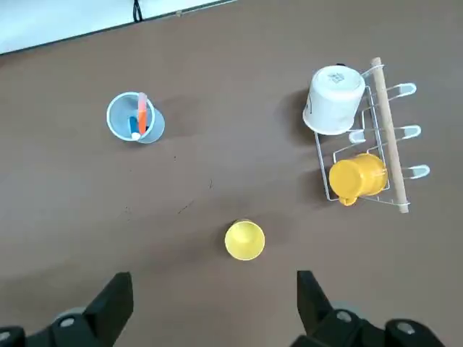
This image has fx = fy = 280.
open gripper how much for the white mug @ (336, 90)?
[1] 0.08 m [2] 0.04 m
1
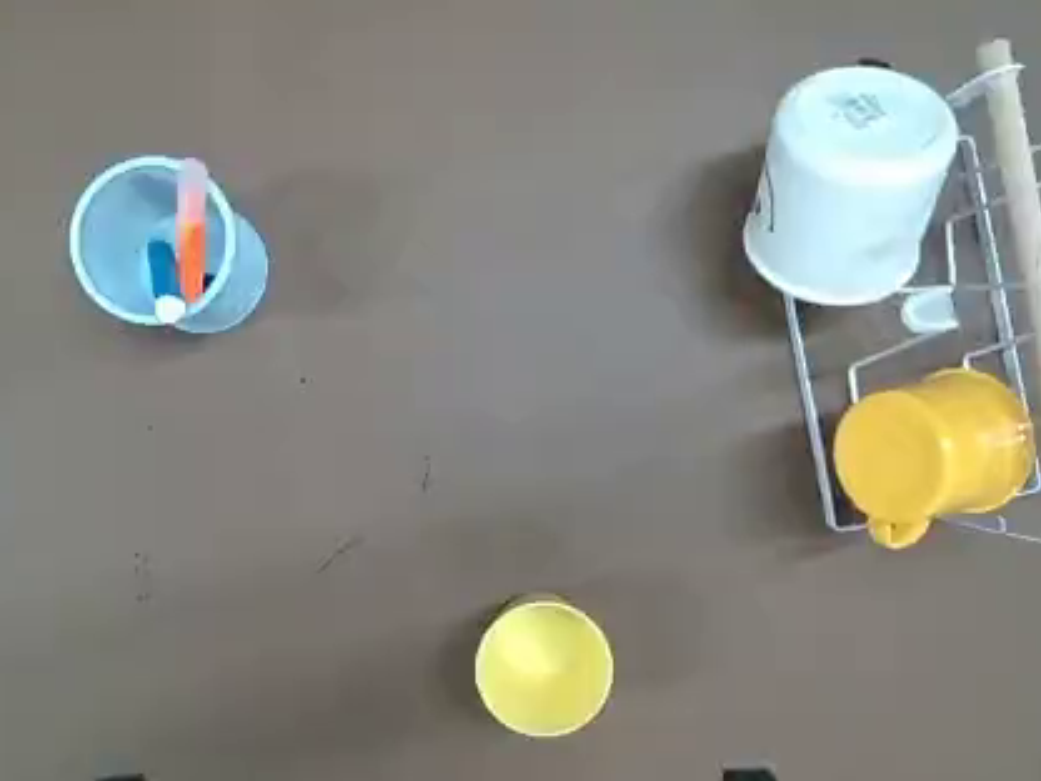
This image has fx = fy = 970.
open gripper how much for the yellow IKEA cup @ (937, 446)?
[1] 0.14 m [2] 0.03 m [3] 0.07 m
3
